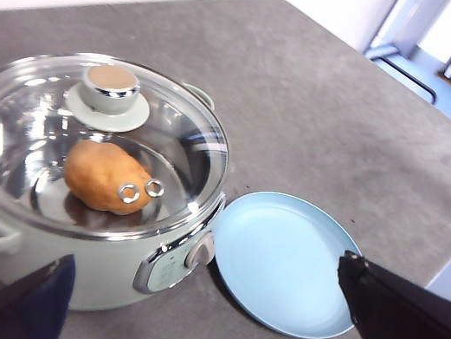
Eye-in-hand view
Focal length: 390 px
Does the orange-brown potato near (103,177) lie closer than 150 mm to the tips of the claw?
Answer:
no
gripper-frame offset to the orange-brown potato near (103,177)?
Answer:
left: 101 mm, down: 52 mm, forward: 240 mm
